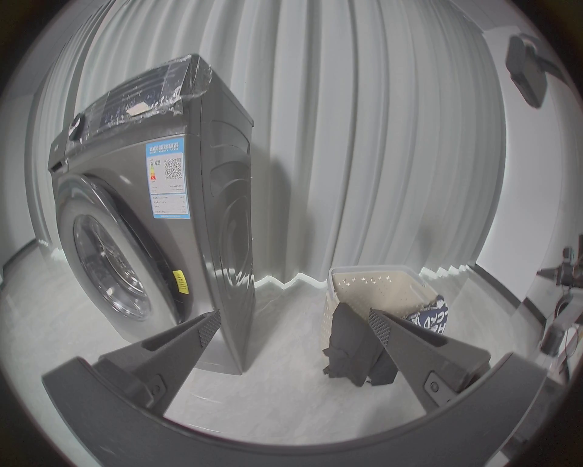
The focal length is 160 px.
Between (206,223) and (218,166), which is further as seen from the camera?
(218,166)

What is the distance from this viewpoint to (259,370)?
18.60 inches

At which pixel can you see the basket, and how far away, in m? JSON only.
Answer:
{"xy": [389, 288], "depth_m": 0.599}

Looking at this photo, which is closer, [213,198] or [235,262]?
[213,198]

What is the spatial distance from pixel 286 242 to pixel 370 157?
60.9 centimetres

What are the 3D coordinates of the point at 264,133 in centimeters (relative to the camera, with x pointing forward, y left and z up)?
(64.9, 12.4, 45.7)

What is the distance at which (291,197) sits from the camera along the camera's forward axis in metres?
0.72

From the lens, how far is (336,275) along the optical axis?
1.806ft

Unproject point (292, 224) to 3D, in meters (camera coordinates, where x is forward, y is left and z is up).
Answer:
(0.797, -0.009, 0.041)

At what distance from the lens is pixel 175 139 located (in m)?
0.15

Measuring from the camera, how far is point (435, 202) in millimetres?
822

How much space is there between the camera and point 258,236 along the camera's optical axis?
2.693ft

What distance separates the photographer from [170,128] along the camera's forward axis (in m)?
0.15

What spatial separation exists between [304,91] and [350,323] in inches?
34.07

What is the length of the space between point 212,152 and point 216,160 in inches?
0.86

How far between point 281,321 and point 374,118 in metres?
1.08

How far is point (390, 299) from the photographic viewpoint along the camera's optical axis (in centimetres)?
60.7

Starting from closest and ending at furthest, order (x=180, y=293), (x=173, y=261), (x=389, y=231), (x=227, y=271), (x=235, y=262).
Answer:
(x=173, y=261) → (x=180, y=293) → (x=227, y=271) → (x=235, y=262) → (x=389, y=231)
